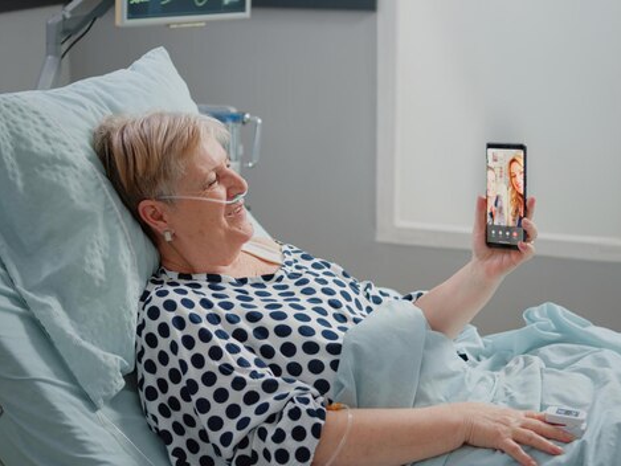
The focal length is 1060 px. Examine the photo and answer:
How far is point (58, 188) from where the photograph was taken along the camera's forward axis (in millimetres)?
1657

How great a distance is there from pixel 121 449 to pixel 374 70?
74.2 inches

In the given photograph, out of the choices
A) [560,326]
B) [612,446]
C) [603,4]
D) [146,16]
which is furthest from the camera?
[603,4]

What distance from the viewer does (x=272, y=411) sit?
154 cm

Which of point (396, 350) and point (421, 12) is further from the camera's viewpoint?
point (421, 12)

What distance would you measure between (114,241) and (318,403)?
420mm

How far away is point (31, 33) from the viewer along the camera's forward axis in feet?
10.2

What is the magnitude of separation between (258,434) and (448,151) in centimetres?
187

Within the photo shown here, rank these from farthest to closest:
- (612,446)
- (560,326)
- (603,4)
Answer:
(603,4), (560,326), (612,446)

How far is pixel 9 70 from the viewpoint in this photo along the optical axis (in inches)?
118

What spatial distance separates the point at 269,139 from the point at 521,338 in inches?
61.6

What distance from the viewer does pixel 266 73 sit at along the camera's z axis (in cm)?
332

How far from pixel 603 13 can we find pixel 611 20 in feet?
0.10

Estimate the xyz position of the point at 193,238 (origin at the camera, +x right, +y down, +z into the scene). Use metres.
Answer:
(-0.19, 0.01, 1.75)

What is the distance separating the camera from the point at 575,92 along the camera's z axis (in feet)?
10.1

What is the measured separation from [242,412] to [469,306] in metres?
0.51

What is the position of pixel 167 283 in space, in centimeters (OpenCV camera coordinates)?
(-24, 8, 175)

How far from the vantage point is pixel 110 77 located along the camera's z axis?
1.98 metres

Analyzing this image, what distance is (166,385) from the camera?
1.59 m

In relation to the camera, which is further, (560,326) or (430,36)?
(430,36)

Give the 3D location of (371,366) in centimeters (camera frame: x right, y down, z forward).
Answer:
(10, 21, 167)

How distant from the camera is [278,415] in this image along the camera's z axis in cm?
155
